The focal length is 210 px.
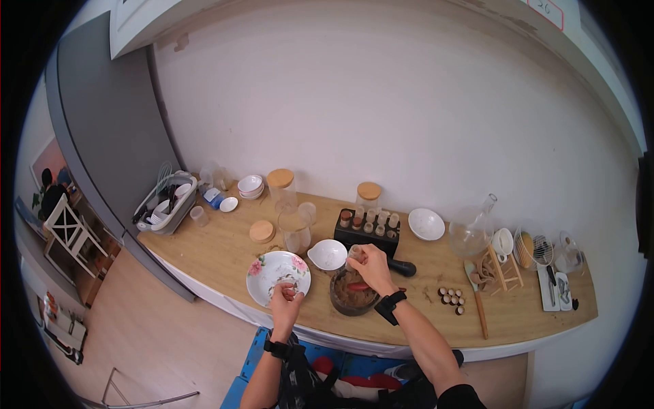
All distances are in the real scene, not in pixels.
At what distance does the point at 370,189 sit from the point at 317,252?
281 millimetres

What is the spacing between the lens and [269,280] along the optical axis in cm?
60.9

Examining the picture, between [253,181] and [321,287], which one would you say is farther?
[253,181]

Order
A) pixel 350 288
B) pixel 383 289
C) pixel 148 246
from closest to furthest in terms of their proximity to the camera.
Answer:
pixel 383 289 < pixel 350 288 < pixel 148 246

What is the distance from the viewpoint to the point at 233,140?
0.767 m

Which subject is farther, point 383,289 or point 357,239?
point 357,239

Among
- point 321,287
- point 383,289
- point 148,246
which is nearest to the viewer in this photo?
point 383,289

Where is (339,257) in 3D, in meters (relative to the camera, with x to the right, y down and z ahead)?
(0.019, 0.168, 0.667)

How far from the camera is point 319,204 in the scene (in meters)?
0.856

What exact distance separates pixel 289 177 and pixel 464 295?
74.1 centimetres

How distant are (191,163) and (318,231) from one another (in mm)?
737

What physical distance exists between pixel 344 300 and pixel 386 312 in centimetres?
13.4

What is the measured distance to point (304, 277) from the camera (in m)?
0.612

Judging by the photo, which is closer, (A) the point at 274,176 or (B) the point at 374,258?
(B) the point at 374,258

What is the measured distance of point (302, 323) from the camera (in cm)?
53.3

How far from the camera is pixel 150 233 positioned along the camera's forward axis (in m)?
0.688

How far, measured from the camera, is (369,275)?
43.7cm

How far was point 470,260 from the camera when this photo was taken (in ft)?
2.145

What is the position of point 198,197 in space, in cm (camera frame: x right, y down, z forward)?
(-65.5, -4.2, 86.0)

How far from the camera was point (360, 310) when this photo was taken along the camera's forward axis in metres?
0.498

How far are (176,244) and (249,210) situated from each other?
366 millimetres

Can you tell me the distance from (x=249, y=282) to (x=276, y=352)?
0.288 m

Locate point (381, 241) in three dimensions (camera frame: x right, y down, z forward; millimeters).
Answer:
(153, 116, 659)
